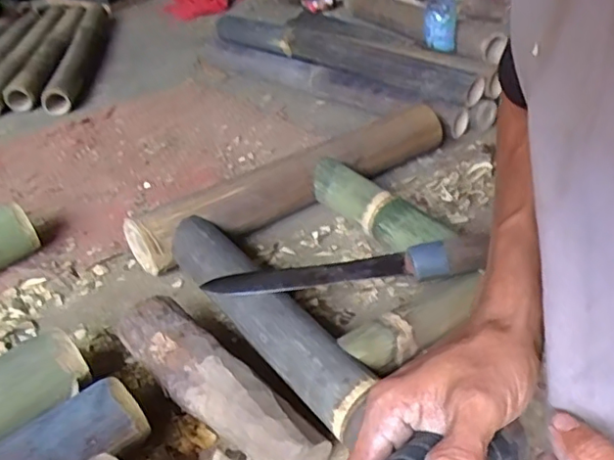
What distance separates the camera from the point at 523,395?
0.872ft

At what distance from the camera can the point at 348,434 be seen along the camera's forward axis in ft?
1.629

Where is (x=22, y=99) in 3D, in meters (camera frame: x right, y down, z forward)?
(-0.606, -0.278, 1.313)

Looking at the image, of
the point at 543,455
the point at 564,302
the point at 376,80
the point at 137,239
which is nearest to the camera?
the point at 564,302

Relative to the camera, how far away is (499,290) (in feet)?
0.991

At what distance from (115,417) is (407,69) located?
74.8 cm

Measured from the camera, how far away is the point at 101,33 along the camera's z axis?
5.104 ft

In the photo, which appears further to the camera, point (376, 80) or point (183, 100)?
point (183, 100)

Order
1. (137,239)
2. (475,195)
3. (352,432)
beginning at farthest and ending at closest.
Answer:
(475,195) > (137,239) > (352,432)

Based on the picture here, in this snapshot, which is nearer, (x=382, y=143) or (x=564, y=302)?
(x=564, y=302)

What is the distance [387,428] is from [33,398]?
393 millimetres

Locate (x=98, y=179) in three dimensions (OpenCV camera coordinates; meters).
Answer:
(-0.327, -0.079, 0.961)

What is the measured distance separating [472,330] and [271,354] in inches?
12.34

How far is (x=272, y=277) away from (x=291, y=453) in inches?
7.65

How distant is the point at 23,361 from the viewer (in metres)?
0.546

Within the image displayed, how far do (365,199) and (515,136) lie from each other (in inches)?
15.61

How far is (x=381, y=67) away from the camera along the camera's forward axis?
3.515 ft

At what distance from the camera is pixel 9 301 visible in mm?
726

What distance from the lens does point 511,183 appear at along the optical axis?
344mm

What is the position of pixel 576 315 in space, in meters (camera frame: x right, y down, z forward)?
(0.111, 0.035, 0.245)

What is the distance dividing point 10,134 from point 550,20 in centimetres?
123.5

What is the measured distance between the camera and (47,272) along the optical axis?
77.0cm
